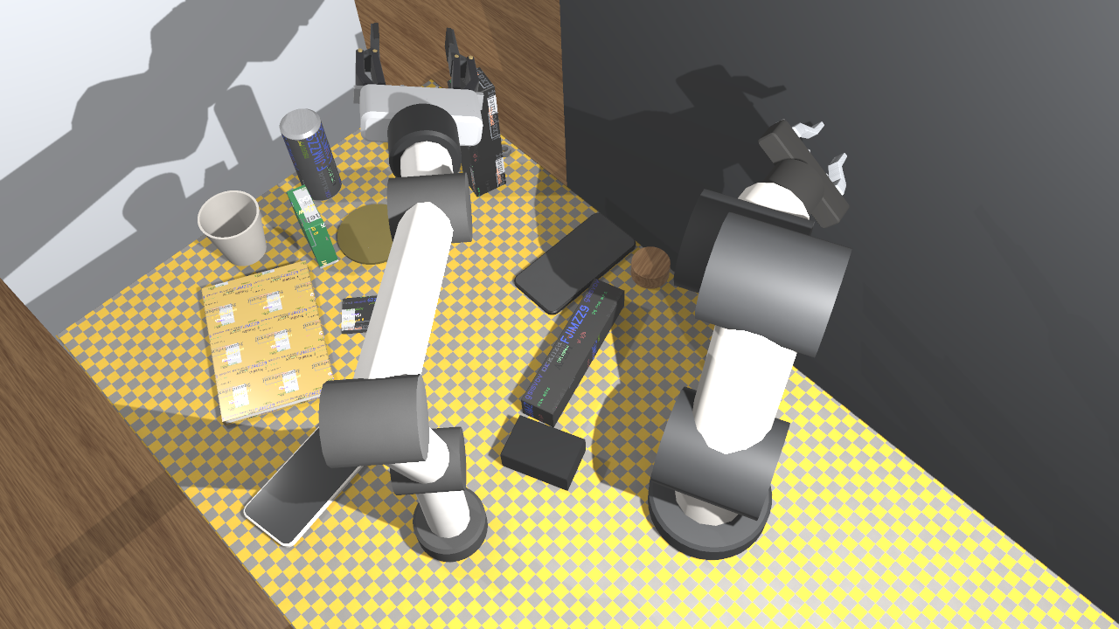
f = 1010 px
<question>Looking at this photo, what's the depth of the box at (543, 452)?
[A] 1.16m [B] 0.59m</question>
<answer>[A]</answer>
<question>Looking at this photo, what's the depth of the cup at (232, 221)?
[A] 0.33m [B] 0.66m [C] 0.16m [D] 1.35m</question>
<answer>[D]</answer>
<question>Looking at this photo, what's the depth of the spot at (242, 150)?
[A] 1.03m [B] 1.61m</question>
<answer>[B]</answer>
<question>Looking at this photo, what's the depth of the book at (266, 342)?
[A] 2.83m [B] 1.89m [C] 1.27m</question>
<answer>[C]</answer>
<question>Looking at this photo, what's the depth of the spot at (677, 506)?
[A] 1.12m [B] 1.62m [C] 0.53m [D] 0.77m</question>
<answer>[A]</answer>
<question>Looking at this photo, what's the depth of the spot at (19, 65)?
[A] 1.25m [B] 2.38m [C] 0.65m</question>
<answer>[A]</answer>
